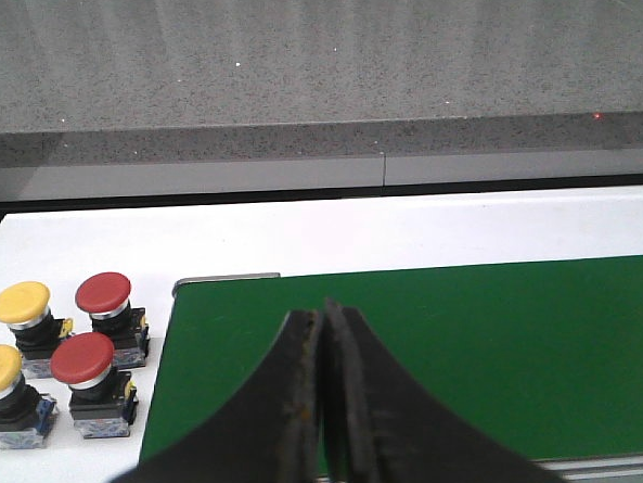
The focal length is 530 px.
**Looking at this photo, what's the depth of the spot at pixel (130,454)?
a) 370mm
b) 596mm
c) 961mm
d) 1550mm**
a) 370mm

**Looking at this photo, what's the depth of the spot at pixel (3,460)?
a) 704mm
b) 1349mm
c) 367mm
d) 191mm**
c) 367mm

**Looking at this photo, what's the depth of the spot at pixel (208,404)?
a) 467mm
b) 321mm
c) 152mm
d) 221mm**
b) 321mm

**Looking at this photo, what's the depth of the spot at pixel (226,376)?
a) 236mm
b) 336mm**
b) 336mm

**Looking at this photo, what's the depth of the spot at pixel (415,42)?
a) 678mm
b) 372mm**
a) 678mm

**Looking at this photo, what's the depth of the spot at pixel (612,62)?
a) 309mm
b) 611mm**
b) 611mm

